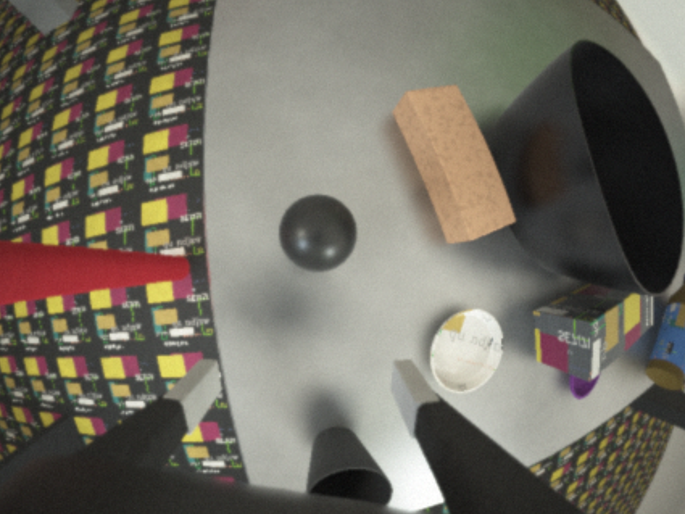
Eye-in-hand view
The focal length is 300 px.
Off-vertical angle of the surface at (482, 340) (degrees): 89
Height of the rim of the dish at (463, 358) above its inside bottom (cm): 0.8
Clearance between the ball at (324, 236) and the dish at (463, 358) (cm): 7.9
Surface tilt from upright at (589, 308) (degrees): 0
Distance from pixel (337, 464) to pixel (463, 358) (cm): 11.7
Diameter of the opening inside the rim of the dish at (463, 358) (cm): 5.8
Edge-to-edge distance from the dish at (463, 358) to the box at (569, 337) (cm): 4.4
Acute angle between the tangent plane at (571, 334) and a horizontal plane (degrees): 90
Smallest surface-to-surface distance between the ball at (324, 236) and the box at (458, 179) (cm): 6.1
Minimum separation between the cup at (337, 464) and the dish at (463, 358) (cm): 6.5
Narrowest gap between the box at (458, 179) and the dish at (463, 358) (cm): 4.6
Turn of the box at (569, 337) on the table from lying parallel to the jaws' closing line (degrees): 14
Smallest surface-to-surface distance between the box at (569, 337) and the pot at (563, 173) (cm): 0.8
